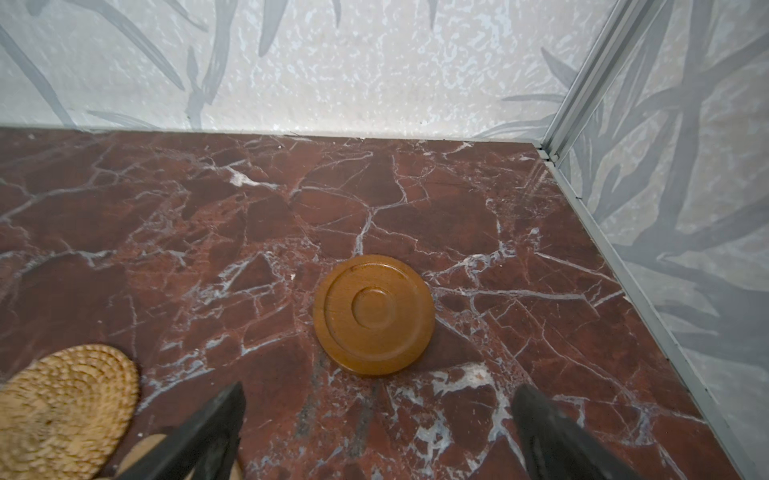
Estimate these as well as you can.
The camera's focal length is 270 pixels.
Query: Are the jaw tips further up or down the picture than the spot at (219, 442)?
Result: up
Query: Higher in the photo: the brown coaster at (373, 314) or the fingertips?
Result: the brown coaster at (373, 314)
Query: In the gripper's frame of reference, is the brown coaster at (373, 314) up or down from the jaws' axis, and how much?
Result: 3.0 inches down
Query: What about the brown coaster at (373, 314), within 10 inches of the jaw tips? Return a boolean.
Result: true
